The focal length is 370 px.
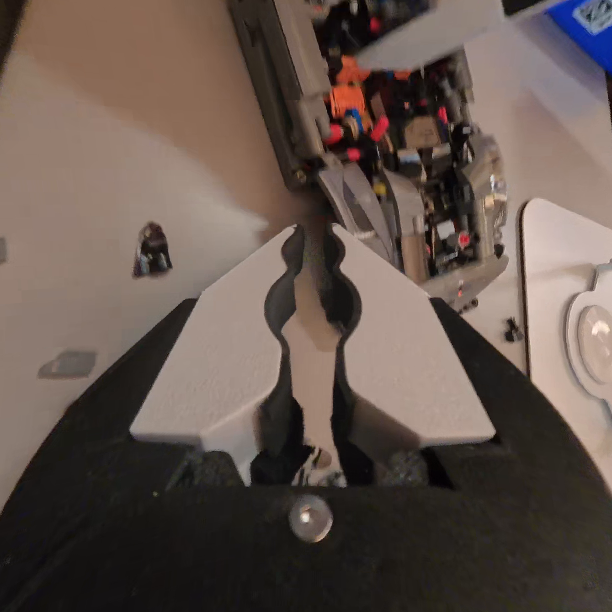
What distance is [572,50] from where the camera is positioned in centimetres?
35.4

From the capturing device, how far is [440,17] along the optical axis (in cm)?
13.0

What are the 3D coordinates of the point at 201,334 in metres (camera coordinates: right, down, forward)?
(-0.023, 0.005, 0.085)

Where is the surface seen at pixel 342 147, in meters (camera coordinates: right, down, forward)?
(0.018, -0.079, 0.171)

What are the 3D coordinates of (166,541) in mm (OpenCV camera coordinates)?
(-18, 29, 52)

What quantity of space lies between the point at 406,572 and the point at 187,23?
0.224 metres

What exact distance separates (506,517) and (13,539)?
67 mm

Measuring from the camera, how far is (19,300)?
13.8 cm

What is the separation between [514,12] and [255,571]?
0.175 metres

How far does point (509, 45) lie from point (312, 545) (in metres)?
0.409

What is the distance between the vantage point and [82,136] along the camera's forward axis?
0.148 meters

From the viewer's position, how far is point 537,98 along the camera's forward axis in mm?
313

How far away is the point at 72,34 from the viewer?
0.481 feet

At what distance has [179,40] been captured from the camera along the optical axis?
0.167 metres

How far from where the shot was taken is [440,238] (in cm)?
19.2

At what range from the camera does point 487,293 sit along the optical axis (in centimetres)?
25.8
